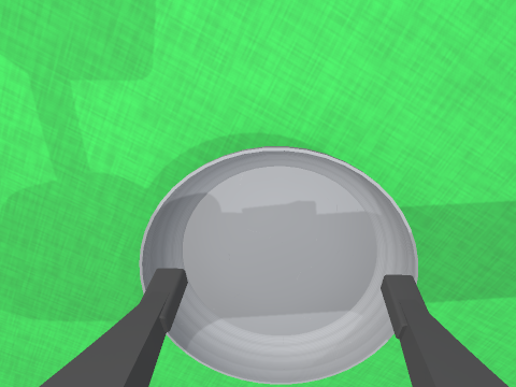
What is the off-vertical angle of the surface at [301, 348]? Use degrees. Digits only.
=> 42
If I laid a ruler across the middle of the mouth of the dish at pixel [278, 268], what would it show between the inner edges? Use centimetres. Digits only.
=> 14
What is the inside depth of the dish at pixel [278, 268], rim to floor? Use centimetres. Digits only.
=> 2
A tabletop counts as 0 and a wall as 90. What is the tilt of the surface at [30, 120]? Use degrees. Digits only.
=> 0
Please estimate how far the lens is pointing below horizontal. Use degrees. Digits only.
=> 70
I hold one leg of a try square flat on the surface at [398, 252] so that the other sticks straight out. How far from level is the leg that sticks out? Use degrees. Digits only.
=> 32
